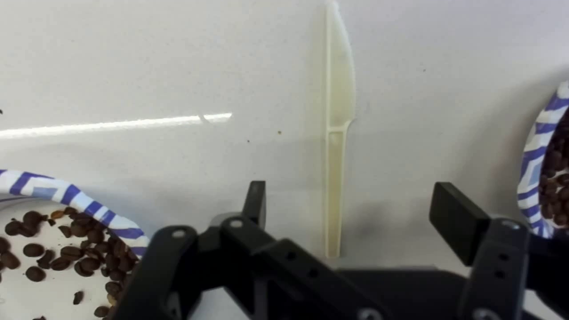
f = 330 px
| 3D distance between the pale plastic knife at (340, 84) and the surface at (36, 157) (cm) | 17.1 |
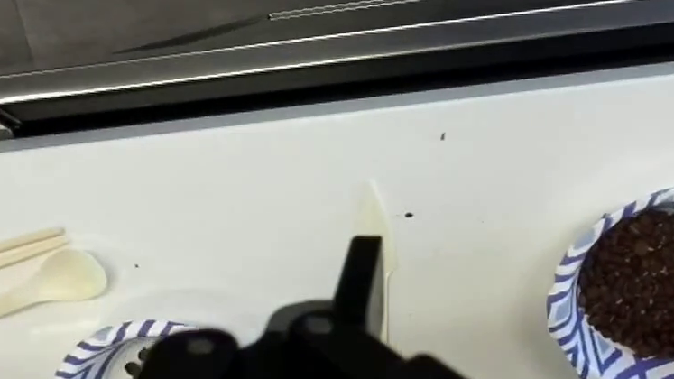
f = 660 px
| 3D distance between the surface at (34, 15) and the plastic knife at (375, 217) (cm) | 113.3 |
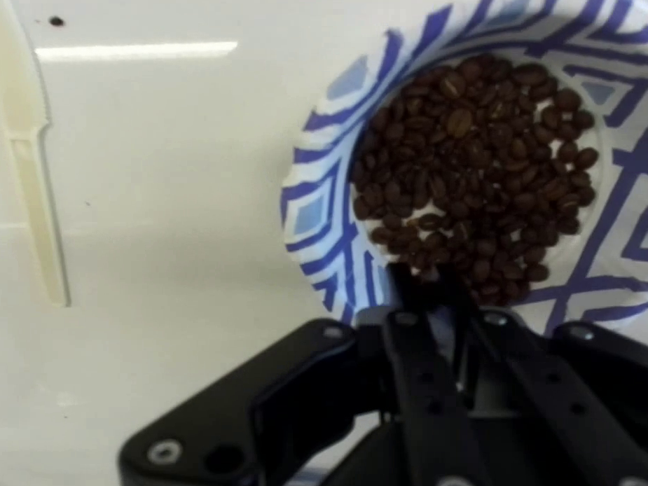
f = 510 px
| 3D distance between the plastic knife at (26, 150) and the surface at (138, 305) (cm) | 8.4 |
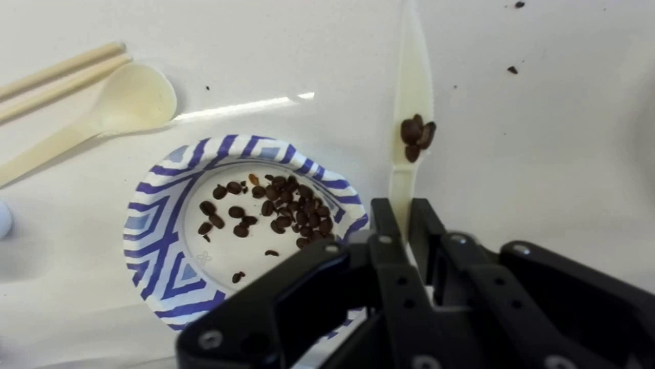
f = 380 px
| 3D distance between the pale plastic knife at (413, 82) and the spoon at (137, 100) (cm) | 15.8 |
